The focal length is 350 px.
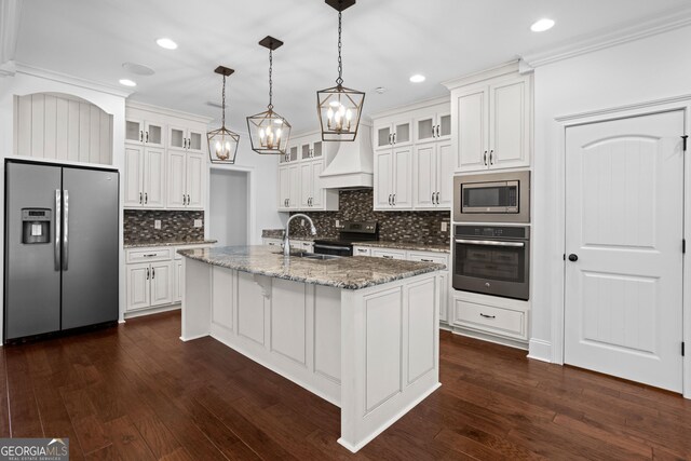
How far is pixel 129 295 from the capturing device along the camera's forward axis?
429 cm

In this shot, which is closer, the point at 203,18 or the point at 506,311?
the point at 203,18

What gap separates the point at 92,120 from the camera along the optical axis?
4.34 metres

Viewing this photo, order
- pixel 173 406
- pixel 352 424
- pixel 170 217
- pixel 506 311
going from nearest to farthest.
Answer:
1. pixel 352 424
2. pixel 173 406
3. pixel 506 311
4. pixel 170 217

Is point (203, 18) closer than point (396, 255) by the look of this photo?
Yes

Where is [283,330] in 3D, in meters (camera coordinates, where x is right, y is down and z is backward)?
(-0.48, 0.77, -2.68)

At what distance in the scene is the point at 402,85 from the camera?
3891 mm

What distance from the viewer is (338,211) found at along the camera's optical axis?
5.92 m

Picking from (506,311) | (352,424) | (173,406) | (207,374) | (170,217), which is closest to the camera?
(352,424)

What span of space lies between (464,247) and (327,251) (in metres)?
2.15

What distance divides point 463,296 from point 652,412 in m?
1.69

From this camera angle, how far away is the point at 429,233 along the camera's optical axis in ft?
15.4

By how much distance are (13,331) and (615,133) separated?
5691mm

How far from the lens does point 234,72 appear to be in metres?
3.58

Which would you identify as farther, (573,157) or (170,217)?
(170,217)

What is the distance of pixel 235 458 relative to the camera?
6.00ft

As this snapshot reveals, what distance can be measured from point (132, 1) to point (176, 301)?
3570 millimetres

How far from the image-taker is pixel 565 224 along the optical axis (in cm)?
302

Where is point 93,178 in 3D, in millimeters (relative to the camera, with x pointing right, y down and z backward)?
(-2784, -572, -3855)

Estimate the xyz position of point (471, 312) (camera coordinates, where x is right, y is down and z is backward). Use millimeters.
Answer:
(1314, 857, -3648)

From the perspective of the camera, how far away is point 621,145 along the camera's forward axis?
2.73 meters

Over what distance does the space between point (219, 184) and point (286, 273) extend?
4.87 meters

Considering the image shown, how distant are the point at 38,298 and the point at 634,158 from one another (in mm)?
5527
